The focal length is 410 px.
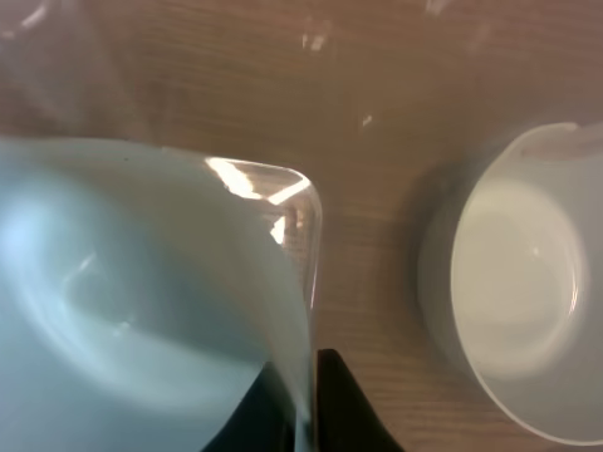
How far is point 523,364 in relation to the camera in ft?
0.659

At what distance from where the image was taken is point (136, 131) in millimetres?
168

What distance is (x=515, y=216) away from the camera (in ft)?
0.660

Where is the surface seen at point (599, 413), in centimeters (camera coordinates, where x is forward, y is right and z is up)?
(16.5, 12.1, -7.6)

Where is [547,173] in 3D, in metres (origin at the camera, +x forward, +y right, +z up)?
(0.193, 0.117, 0.025)

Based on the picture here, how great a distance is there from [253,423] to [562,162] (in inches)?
7.38

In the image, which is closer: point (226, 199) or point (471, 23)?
point (226, 199)

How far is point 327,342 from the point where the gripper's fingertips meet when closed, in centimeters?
8.6

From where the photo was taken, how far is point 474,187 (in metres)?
0.188

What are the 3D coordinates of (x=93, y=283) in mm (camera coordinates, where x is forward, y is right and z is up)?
(150, -77, -21)

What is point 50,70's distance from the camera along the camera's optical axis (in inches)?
6.35

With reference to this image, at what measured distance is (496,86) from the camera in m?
0.214

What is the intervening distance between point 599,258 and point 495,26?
13.0cm

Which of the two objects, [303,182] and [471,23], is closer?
[303,182]

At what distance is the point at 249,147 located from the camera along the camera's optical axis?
0.179 m

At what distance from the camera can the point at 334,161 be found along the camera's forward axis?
188mm

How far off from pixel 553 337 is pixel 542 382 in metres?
0.026

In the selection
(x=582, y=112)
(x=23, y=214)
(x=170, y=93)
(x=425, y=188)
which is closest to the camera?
(x=23, y=214)

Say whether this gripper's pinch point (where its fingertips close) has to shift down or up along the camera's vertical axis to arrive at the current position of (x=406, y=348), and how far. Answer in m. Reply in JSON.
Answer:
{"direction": "down", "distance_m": 0.022}

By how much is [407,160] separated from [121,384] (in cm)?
15.6

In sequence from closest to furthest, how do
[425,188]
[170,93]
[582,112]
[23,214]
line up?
[23,214], [170,93], [425,188], [582,112]

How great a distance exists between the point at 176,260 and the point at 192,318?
0.075 feet

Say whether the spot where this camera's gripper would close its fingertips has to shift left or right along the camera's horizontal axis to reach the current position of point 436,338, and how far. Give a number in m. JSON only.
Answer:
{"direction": "right", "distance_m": 0.064}

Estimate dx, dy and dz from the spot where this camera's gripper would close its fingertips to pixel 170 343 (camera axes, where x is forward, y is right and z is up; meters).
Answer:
(0.056, -0.048, -0.009)

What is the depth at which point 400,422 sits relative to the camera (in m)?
0.184
